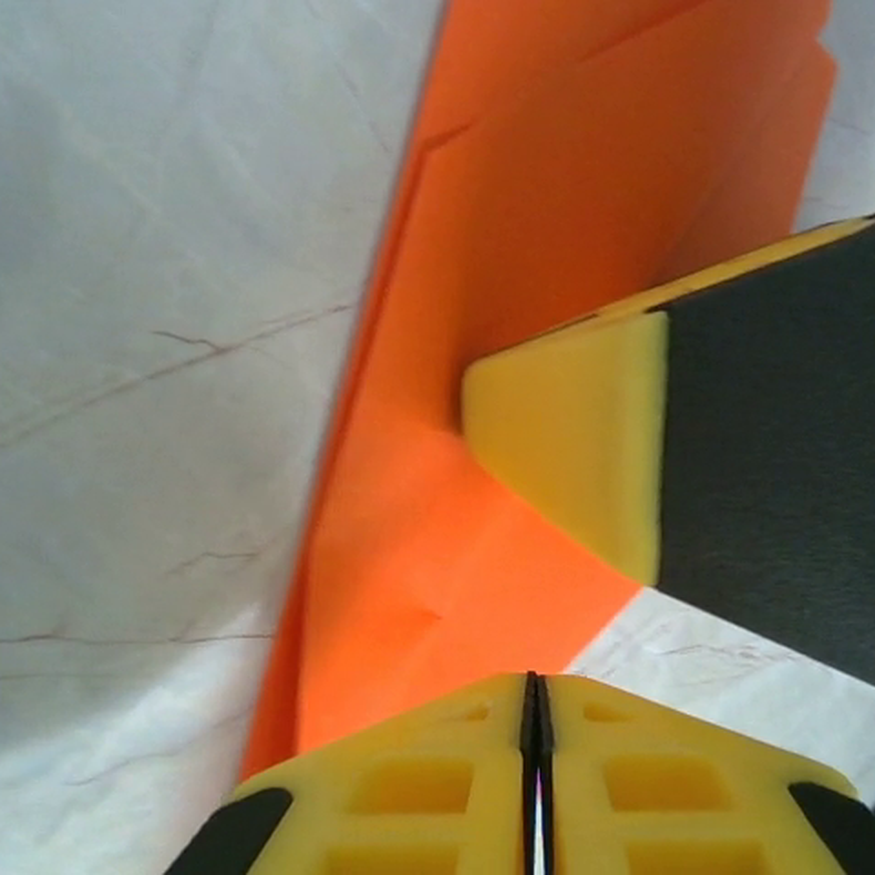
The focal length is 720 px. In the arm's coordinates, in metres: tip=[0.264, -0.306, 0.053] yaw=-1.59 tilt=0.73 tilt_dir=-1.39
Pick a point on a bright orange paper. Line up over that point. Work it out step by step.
Bright orange paper: pixel (584, 128)
Spot straight below the gripper: (395, 604)
Error right in the image ≈ 0.039 m
Error up in the image ≈ 0.074 m
Image right, in the arm's axes = (cos(yaw), sin(yaw)) = (cos(-1.59), sin(-1.59)) = (-0.019, -1.000)
Image up, in the arm's axes = (-sin(yaw), cos(yaw)) = (1.000, -0.019)
Move = error right × image right + error up × image up = 0.039 × (-0.019, -1.000) + 0.074 × (1.000, -0.019) = (0.073, -0.040) m
New position = tip + move = (0.264, -0.306) + (0.073, -0.040) = (0.337, -0.346) m
Length of the move = √(0.073² + (-0.040)²) = 0.083 m
Lined up already (within 0.02 m)? 0.083 ≥ 0.02, so no
